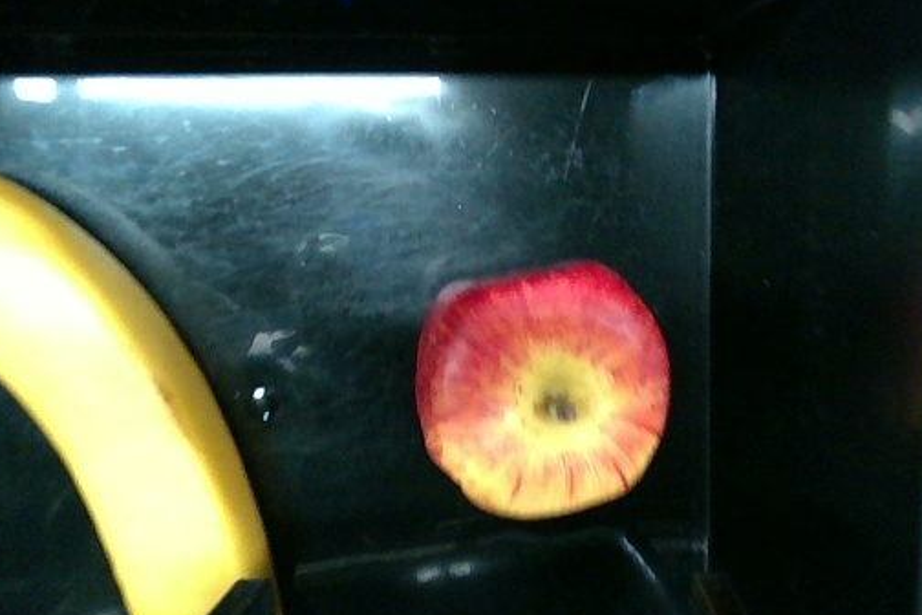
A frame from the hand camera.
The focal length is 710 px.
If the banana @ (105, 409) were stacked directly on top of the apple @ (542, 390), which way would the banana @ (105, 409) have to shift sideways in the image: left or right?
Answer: right
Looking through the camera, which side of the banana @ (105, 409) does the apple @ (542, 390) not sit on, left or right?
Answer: left
